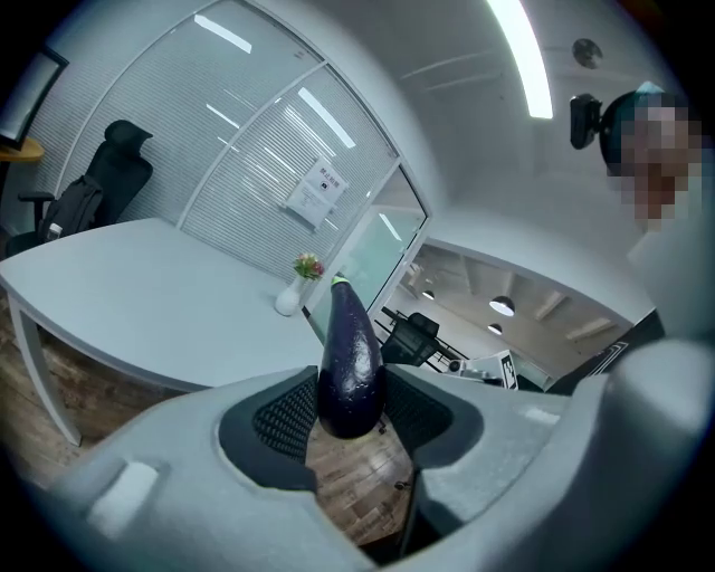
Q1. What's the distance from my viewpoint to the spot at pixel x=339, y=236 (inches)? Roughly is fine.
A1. 59 in

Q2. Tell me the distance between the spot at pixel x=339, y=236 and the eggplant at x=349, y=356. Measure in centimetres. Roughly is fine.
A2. 148 cm

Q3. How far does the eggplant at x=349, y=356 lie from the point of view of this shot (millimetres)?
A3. 112 mm

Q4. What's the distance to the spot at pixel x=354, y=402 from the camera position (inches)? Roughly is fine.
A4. 4 in

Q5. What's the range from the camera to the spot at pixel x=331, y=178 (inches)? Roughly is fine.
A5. 49 in

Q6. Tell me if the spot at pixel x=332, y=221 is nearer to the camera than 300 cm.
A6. yes

